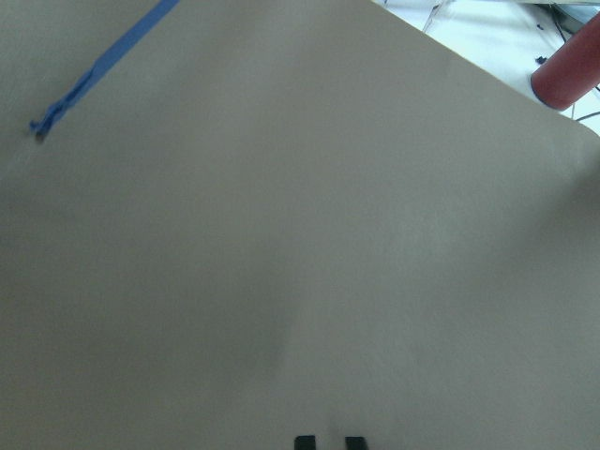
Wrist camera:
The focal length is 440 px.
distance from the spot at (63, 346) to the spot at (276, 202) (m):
0.133
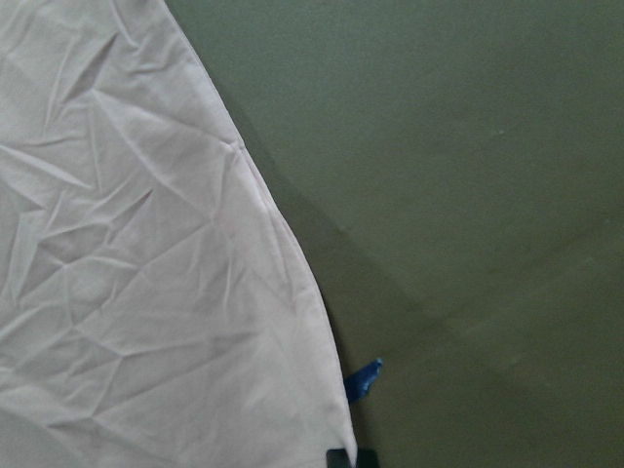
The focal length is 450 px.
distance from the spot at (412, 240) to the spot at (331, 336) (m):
0.053
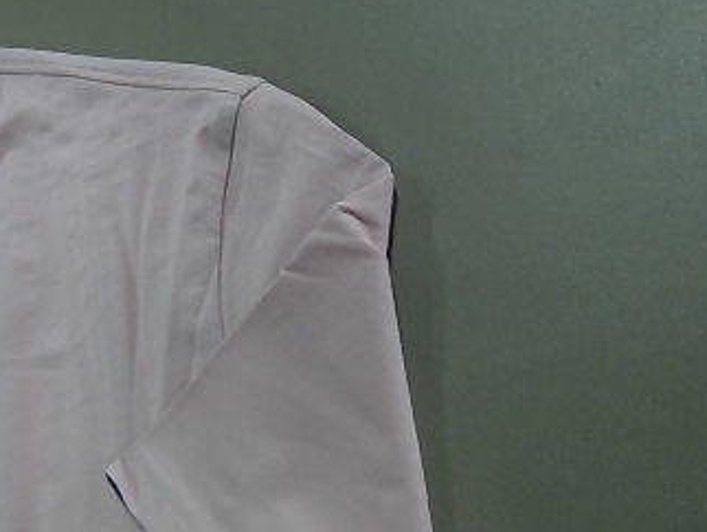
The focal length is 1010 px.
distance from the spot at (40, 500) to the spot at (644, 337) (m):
0.223
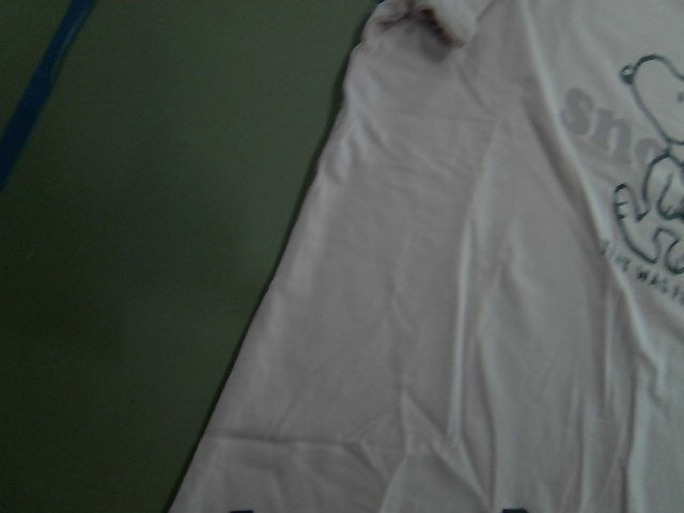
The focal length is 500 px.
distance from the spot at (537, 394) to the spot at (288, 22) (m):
0.268
